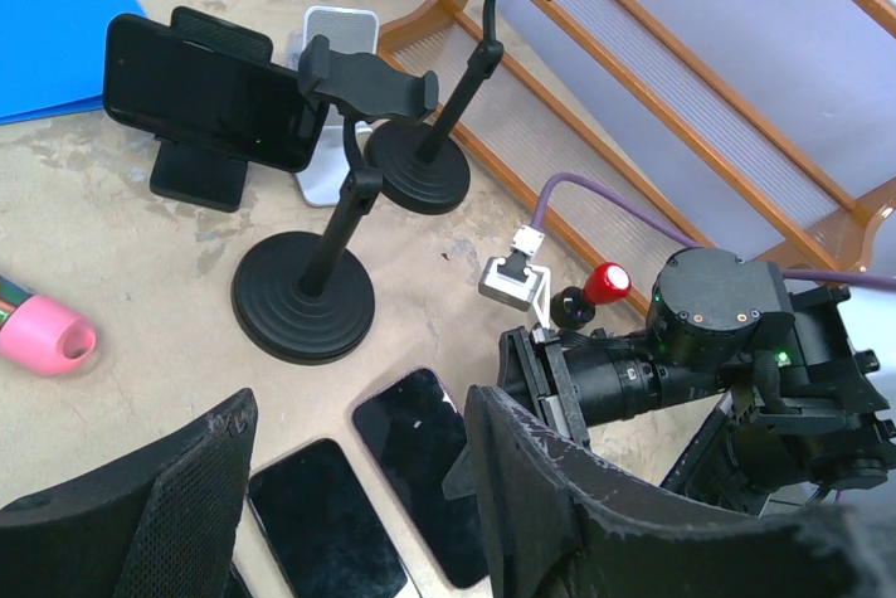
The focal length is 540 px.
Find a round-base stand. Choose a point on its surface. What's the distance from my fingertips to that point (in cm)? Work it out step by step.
Where the fingertips would meet: pixel (372, 399), depth ≈ 14.8 cm
Round-base stand: pixel (308, 327), depth ≈ 40.4 cm
Ahead = object depth − fingertip depth = 40.4 − 14.8 = 25.6 cm
Right of the fingertips ≈ -6.1 cm
Down from the fingertips ≈ -1.0 cm
Straight-line distance = √(ahead² + right² + down²) = √(25.6² + (-6.1)² + (-1.0)²) = 26.3 cm
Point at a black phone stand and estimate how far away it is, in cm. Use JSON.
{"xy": [198, 176], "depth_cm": 43.2}
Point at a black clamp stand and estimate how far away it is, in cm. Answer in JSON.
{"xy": [301, 295], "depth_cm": 41.2}
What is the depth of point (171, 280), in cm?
39.3
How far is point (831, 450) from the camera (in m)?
0.409
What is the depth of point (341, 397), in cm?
40.4
